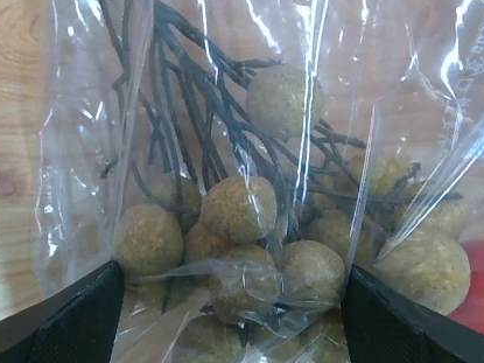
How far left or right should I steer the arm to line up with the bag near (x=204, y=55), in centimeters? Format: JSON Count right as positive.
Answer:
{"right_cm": -1.0}
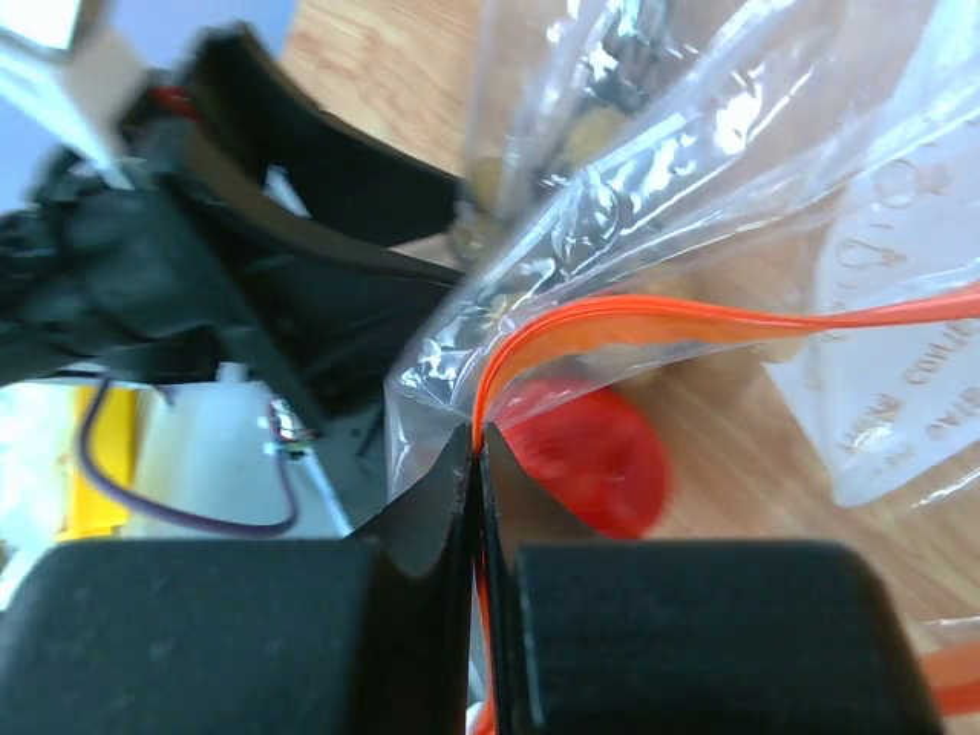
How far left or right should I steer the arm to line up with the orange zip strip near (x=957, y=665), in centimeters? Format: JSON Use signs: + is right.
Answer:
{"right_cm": 12.1}
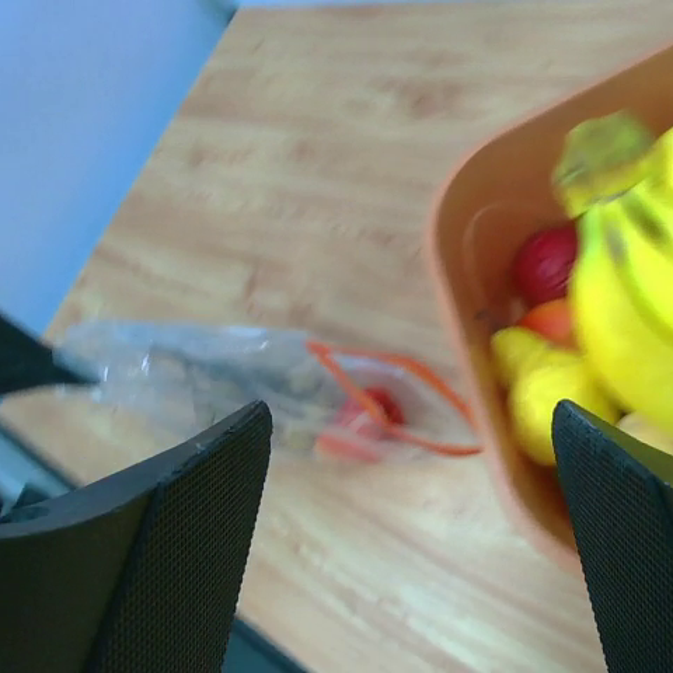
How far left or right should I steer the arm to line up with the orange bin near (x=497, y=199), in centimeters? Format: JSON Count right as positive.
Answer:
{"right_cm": 5.5}
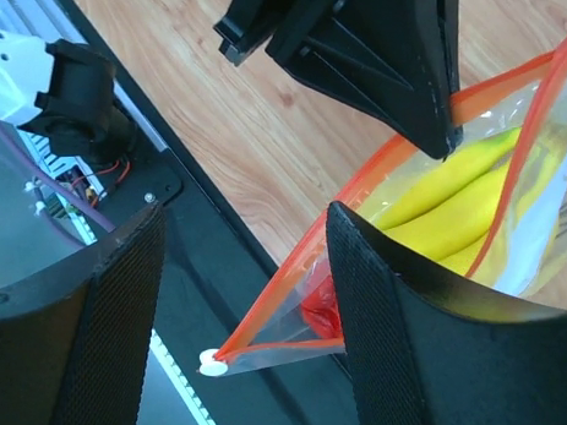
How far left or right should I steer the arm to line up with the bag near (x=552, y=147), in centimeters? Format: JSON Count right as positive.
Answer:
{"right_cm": 10.9}
